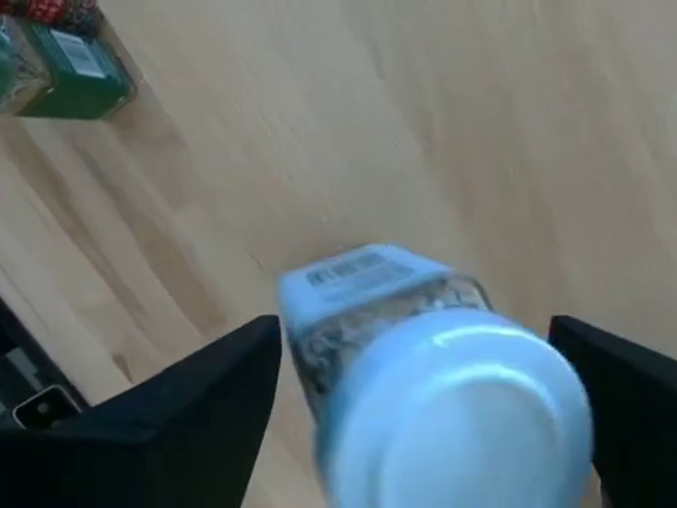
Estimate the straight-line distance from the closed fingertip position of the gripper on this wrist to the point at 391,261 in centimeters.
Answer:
2.2

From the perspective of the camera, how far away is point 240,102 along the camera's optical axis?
0.568ft

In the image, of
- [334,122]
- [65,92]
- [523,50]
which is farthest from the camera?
[65,92]

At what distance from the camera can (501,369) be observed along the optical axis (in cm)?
6.5

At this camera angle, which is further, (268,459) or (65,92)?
(268,459)

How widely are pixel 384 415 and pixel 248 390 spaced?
0.105ft

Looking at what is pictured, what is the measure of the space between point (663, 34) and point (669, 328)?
9.8 cm

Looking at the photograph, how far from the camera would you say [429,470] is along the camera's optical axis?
0.216ft

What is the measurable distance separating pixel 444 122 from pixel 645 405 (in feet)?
0.367

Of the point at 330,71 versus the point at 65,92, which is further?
the point at 65,92

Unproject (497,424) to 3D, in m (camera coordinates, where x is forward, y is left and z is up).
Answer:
(0.066, -0.023, -0.025)

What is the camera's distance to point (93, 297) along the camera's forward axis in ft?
1.288

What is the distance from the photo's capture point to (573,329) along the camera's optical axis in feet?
0.302

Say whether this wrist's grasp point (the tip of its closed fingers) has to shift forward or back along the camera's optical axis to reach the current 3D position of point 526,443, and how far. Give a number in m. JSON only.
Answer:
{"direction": "back", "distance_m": 0.041}

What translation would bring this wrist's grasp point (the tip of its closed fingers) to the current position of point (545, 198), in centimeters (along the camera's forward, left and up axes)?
(4.5, -5.2, 3.8)

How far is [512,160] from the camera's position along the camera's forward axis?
0.153 meters

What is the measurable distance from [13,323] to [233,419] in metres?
0.428

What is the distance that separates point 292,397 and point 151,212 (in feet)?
0.594

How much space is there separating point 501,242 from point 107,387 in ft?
1.248

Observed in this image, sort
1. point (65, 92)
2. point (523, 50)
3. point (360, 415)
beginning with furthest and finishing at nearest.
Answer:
point (65, 92), point (523, 50), point (360, 415)

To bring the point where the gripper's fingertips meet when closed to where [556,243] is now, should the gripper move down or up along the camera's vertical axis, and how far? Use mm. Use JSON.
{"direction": "up", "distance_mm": 23}

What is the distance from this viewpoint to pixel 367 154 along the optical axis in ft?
0.542

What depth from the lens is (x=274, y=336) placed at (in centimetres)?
10.2

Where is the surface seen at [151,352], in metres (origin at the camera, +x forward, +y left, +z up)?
(0.392, 0.155, -0.082)

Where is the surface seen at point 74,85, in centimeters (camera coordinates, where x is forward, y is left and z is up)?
(28.8, 15.9, 10.2)

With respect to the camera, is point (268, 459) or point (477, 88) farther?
point (268, 459)

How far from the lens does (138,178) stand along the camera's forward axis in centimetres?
35.7
